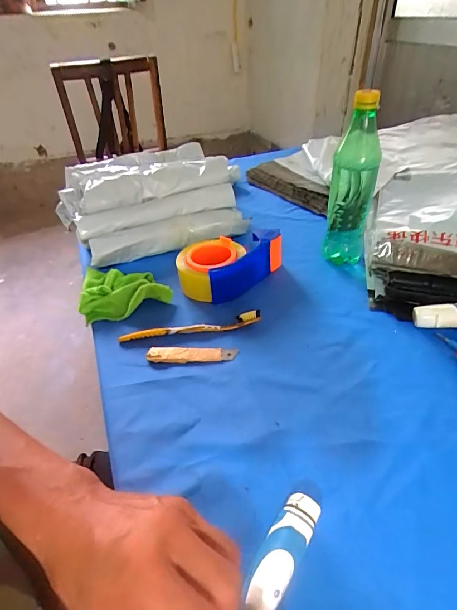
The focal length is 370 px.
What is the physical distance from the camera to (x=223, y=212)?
655 millimetres

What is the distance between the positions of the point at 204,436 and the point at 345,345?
0.21 metres

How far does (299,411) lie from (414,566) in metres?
0.15

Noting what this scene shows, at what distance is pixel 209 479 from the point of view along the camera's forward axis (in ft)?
1.10

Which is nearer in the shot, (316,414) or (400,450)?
(400,450)

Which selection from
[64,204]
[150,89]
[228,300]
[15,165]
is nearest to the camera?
[228,300]

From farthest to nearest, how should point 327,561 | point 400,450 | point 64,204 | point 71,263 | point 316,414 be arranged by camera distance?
point 71,263 > point 64,204 > point 316,414 > point 400,450 > point 327,561

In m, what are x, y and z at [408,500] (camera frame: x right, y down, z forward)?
(0.155, 0.168, 0.317)

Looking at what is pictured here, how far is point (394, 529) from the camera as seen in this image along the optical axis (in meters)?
0.30

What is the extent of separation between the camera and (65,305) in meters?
1.65

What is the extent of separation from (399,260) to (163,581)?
0.51 meters

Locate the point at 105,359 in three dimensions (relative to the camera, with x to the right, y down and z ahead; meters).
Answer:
(-0.156, 0.069, 0.466)

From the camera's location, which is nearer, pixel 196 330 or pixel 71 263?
pixel 196 330

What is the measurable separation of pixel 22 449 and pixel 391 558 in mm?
299

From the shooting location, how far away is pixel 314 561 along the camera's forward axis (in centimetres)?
28.3

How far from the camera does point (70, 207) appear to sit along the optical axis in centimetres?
76.2

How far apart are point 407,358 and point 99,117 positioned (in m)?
1.40

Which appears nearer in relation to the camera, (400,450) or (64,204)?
(400,450)

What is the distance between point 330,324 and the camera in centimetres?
48.9

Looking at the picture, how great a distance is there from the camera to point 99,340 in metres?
0.49

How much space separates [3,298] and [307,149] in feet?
4.66

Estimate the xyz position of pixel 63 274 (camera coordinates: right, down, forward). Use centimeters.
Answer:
(-84.2, -15.8, 189.1)

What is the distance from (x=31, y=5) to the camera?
6.472 ft
